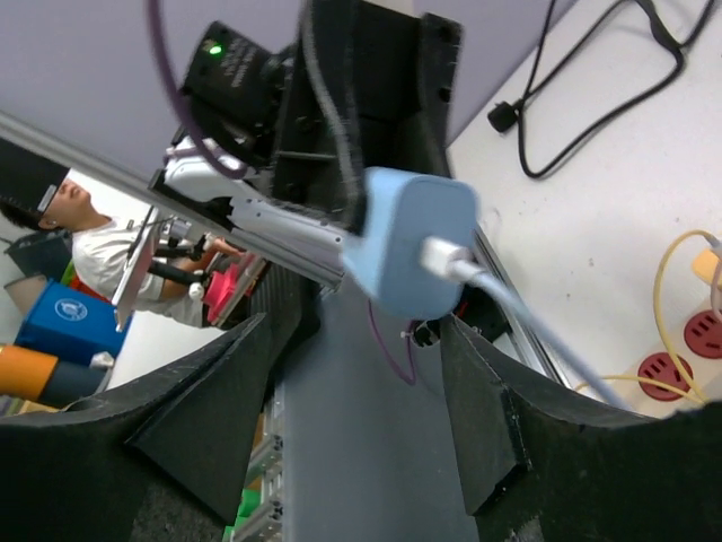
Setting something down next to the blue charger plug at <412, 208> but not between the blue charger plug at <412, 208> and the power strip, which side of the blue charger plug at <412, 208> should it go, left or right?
Left
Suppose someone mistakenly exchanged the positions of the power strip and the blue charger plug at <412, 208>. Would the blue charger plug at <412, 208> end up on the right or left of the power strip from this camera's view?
Right
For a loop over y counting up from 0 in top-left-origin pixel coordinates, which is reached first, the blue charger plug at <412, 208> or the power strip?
The blue charger plug
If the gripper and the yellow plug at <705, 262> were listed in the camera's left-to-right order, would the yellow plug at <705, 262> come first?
No
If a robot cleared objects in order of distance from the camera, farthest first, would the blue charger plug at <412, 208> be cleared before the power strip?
No
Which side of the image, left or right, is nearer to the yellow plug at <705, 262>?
Right
